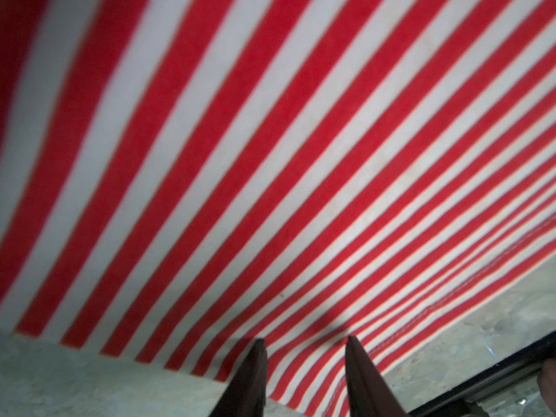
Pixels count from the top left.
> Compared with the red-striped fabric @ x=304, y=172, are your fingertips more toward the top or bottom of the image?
Bottom.
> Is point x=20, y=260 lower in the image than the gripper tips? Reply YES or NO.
NO.
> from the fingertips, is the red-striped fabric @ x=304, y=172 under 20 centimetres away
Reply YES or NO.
YES.
